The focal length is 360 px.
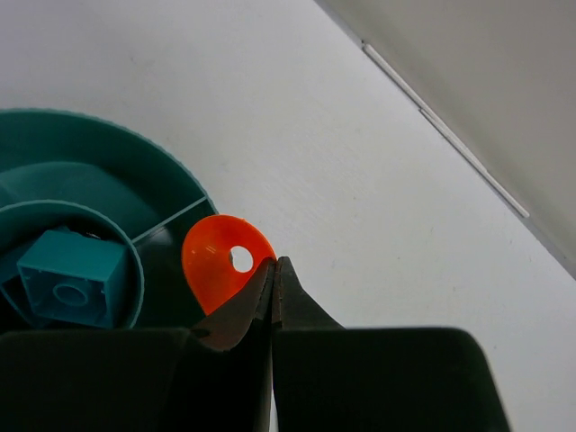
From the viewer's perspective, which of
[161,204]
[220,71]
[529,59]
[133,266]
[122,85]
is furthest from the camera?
[529,59]

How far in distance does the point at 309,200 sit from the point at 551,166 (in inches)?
12.37

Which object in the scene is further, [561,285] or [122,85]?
[561,285]

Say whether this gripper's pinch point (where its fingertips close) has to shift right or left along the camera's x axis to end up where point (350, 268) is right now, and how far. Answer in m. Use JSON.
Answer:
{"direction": "right", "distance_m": 0.060}

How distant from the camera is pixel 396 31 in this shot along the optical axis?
0.38 meters

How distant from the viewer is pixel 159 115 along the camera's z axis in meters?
0.26

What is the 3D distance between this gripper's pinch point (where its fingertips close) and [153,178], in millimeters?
95

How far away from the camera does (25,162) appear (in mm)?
187

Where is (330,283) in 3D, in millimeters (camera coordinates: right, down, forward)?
(36, 57, 312)

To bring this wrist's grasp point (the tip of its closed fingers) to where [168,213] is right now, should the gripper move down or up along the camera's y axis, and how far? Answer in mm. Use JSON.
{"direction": "up", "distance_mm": 22}

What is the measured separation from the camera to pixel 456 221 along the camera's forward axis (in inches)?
15.91

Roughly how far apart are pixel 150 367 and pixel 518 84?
1.411ft

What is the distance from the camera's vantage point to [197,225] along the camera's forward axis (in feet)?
0.51

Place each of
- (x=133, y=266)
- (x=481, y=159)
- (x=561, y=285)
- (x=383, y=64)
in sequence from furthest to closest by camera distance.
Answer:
(x=561, y=285) > (x=481, y=159) > (x=383, y=64) > (x=133, y=266)

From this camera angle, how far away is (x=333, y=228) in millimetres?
322

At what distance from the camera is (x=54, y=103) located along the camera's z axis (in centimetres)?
23.1

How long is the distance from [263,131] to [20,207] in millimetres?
208

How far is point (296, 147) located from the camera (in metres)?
0.32

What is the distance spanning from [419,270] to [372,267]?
0.208ft

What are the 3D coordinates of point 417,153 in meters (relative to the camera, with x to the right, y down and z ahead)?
(0.139, -0.071, 0.389)

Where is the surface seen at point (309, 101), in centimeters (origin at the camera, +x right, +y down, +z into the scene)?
(1.8, -10.9, 33.0)

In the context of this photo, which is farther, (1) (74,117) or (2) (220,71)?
(2) (220,71)

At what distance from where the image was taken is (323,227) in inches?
12.49

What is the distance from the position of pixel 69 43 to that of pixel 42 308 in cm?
19.3

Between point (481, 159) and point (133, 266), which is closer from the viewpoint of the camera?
point (133, 266)

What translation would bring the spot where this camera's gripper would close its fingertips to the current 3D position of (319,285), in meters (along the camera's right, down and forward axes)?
(0.030, 0.038, 0.157)

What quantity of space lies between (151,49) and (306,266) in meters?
0.21
